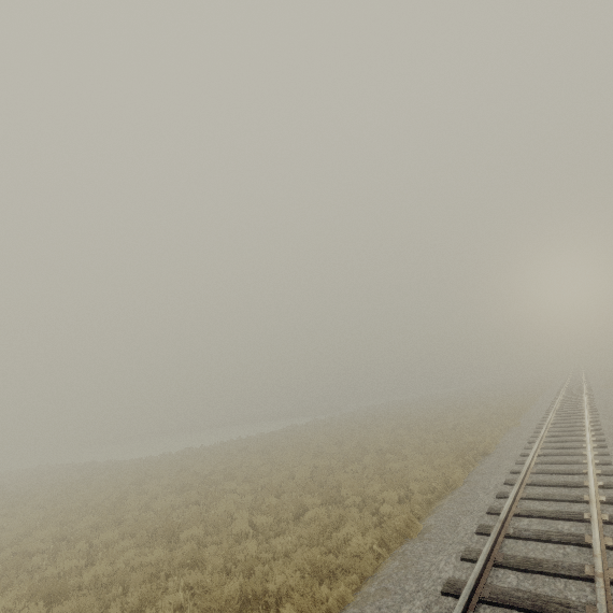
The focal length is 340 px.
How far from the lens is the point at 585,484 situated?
8.09 m

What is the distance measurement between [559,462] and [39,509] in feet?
77.2

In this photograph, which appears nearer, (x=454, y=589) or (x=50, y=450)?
(x=454, y=589)

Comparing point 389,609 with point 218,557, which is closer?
point 389,609

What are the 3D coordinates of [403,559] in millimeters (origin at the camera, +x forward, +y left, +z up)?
(6479, -1923, -5015)

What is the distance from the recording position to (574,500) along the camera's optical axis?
733cm

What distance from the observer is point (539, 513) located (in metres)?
6.98

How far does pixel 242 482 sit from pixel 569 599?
13118 millimetres

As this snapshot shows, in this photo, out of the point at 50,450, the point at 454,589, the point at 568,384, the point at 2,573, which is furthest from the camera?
the point at 50,450

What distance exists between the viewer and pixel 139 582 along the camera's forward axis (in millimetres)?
7520

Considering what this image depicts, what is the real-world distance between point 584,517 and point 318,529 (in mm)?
5773

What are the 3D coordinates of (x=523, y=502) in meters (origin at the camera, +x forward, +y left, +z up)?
(7.80, -5.18, -4.73)

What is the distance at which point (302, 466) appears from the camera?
56.7 feet

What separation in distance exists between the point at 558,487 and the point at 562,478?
834 millimetres

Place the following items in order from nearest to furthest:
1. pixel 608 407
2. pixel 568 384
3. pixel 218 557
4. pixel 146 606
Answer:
pixel 146 606 → pixel 218 557 → pixel 608 407 → pixel 568 384

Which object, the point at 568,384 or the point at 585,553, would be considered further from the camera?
the point at 568,384

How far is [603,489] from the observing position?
305 inches

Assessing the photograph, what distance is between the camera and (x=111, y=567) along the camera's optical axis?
27.5ft

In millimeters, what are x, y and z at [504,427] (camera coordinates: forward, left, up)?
(19028, -11442, -7078)

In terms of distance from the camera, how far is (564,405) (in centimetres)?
2103
